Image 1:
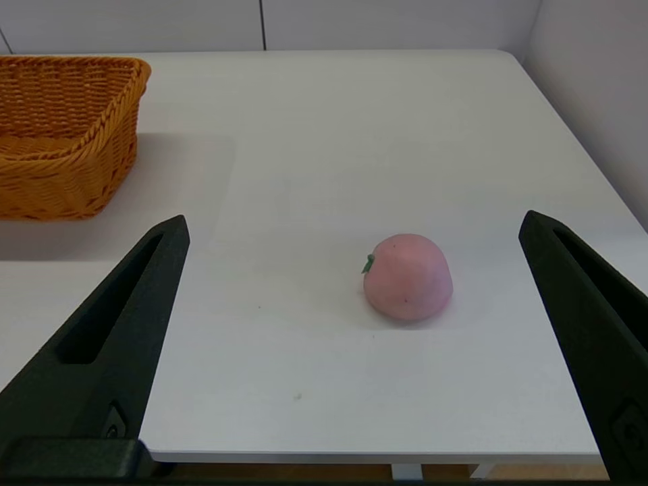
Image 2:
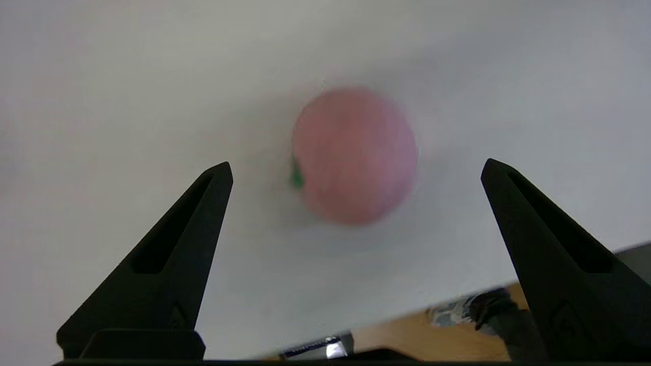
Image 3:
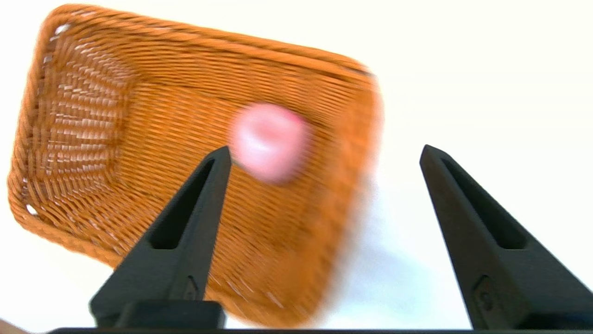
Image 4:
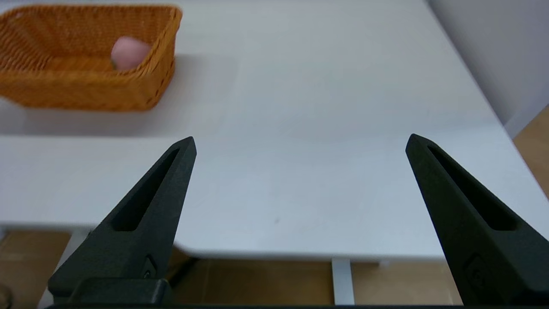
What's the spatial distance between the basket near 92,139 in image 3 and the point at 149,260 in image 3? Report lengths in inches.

11.2

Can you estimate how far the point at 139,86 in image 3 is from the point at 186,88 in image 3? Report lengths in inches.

2.3

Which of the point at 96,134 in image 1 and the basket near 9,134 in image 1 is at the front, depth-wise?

point at 96,134 in image 1

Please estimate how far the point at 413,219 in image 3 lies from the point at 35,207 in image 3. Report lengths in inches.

13.1

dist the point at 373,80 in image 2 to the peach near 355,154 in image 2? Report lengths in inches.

2.1

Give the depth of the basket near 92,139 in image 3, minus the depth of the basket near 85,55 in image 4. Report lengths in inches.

-7.6

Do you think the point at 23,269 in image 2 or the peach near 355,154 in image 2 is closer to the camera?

peach near 355,154 in image 2

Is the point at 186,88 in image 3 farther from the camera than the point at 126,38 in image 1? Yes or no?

No.

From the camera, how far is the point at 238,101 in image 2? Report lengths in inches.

7.3

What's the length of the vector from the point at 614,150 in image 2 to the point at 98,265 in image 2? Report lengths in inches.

13.6

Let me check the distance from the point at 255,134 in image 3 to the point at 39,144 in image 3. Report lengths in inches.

7.3

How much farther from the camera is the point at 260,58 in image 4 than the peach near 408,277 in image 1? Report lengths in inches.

7.9

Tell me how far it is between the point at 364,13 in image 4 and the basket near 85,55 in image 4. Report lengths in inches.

21.1

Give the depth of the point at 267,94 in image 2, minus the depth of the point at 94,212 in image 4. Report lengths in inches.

-4.3

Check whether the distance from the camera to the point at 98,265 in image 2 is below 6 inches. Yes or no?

No.

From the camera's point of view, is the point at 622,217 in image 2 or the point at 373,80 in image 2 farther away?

point at 622,217 in image 2

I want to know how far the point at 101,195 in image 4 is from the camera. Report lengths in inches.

12.1

